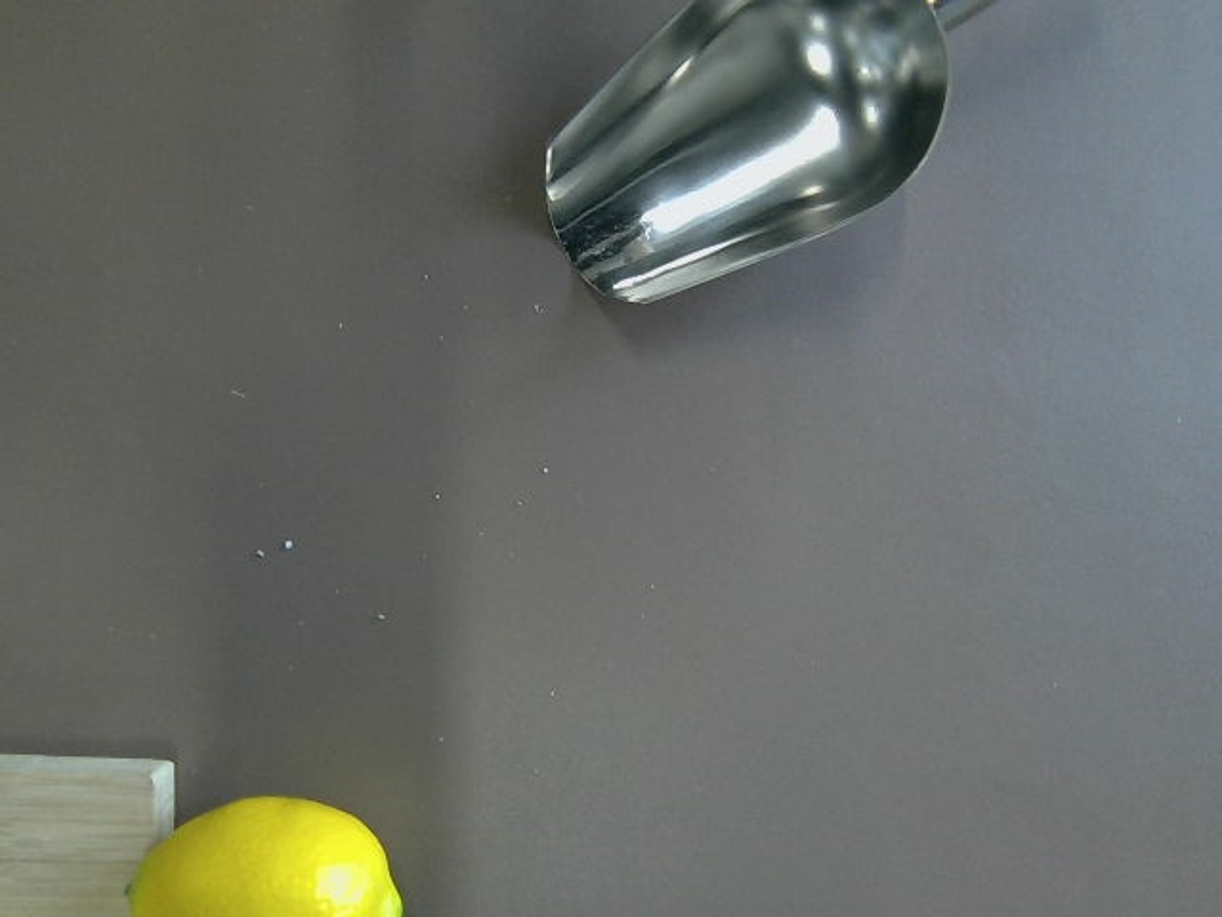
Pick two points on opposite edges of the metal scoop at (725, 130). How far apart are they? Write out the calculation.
True size ≈ 15.0 cm
Endpoints: (546, 205), (943, 41)
Size in pixels = √((943 - 546)² + (205 - 41)²) = 430 px
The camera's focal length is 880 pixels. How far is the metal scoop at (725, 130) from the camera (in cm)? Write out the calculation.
Depth = focal length × true size / size in pixels = 880 × 15.0 / 430 = 30.7 cm
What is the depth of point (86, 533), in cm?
33.9
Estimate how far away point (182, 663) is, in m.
0.34
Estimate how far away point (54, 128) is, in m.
0.34
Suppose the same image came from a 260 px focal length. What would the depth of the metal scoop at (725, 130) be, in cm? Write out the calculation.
Depth = focal length × true size / size in pixels = 260 × 15.0 / 430 = 9.1 cm
